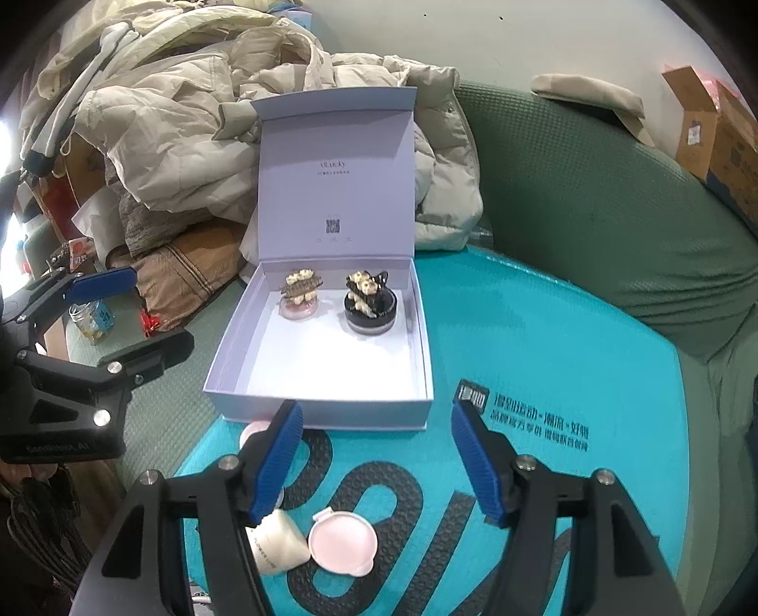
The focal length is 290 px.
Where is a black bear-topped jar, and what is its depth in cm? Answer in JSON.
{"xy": [369, 300], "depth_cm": 33.3}
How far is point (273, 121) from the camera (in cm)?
33.2
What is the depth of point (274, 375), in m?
0.33
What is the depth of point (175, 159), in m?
0.29
